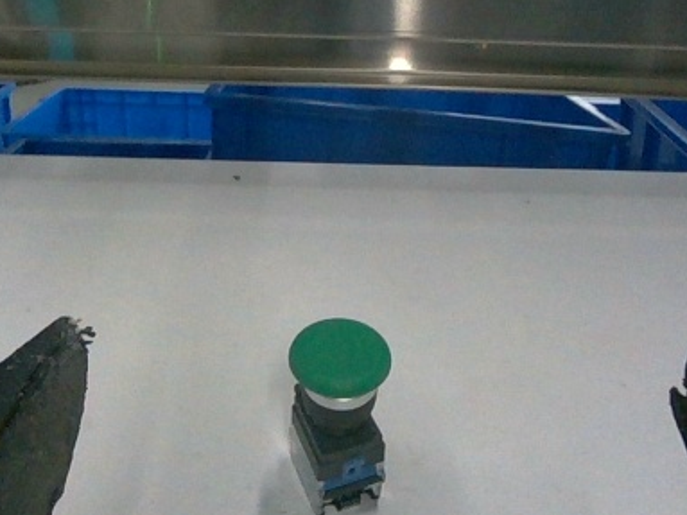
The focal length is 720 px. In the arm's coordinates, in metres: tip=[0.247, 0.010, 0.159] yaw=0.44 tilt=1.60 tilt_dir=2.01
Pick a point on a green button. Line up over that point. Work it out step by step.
Green button: at (338, 411)
Spot straight below the gripper: below the picture
Error right in the picture ~ 0.000 m
Error up in the picture ~ 0.110 m
Picture right, in the arm's axes = (cos(yaw), sin(yaw)) = (cos(0.44), sin(0.44)) = (0.905, 0.426)
Picture up, in the arm's axes = (-sin(yaw), cos(yaw)) = (-0.426, 0.905)
Move = error right * picture right + error up * picture up = 0.000 * (0.905, 0.426) + 0.110 * (-0.426, 0.905) = (-0.047, 0.100) m
Goal = tip + move = (0.247, 0.010) + (-0.047, 0.100) = (0.200, 0.110) m
Length of the move = sqrt((-0.047)**2 + 0.100**2) = 0.110 m
Lined up before moving (within 0.02 m)? 0.110 >= 0.02, so no
